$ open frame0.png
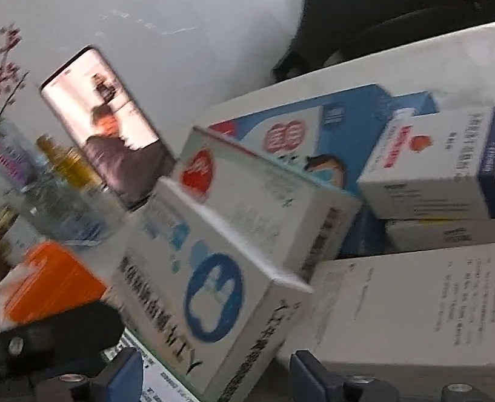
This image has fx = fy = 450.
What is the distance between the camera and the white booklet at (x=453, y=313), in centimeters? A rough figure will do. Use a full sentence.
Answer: The camera is separated from the white booklet at (x=453, y=313) by 16 cm.
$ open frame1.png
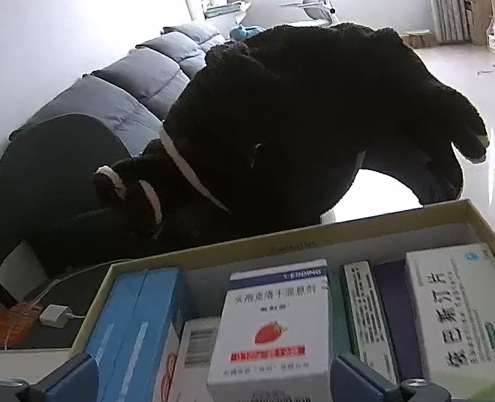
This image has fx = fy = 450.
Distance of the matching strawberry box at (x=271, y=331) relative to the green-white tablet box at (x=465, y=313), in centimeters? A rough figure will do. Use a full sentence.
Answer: From the green-white tablet box at (x=465, y=313) to the matching strawberry box at (x=271, y=331) it is 10 cm.
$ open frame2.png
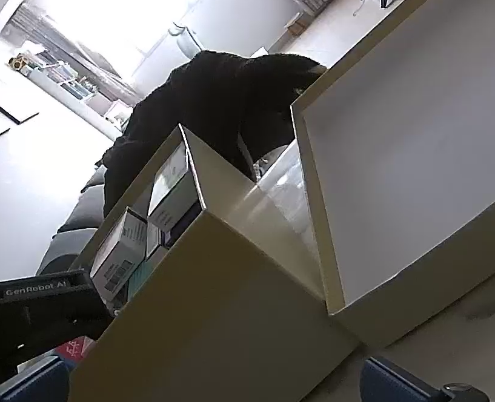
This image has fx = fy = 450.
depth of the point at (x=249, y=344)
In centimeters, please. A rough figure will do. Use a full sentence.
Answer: The point at (x=249, y=344) lies at roughly 21 cm from the camera.
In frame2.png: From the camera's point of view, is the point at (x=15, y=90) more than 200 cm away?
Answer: yes
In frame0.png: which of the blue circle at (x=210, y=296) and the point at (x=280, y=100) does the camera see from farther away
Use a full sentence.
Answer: Looking at the blue circle at (x=210, y=296) and the point at (x=280, y=100), the one further back is the point at (x=280, y=100).
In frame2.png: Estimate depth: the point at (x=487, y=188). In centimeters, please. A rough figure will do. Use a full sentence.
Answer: The estimated depth of the point at (x=487, y=188) from the camera is 22 cm.
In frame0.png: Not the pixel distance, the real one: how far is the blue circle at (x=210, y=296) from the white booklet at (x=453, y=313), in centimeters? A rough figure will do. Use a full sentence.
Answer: The blue circle at (x=210, y=296) and the white booklet at (x=453, y=313) are 11 cm apart.
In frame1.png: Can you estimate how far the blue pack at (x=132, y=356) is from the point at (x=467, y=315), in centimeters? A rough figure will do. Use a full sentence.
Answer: The point at (x=467, y=315) and the blue pack at (x=132, y=356) sit about 17 cm from each other.
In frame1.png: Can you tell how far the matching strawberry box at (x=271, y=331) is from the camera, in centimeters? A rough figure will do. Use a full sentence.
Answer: Relative to the camera, the matching strawberry box at (x=271, y=331) sits at a depth of 22 cm.
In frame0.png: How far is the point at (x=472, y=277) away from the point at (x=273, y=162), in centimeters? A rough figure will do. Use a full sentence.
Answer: The distance from the point at (x=472, y=277) to the point at (x=273, y=162) is 13 cm.
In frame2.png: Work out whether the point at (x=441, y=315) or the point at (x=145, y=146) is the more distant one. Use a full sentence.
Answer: Ranking the point at (x=441, y=315) and the point at (x=145, y=146) by depth, the farther comes out as the point at (x=145, y=146).
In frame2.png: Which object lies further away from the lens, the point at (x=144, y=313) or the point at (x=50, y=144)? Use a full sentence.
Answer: Checking the point at (x=144, y=313) against the point at (x=50, y=144), the farther from the camera turns out to be the point at (x=50, y=144).
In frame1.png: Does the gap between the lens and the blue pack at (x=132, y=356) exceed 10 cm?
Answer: yes
